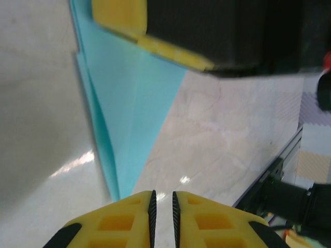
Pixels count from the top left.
To point directly at the paper at 132,98, which way does the arm need to shift in the wrist camera view, upward or downward? Format: JSON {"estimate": "up"}
Estimate depth: the paper at 132,98. In centimeters, please. Format: JSON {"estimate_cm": 13.2}
how much to nudge the hand left or right for the paper at 132,98
In centimeters, please. Format: JSON Use signs: + is right. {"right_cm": -2.0}
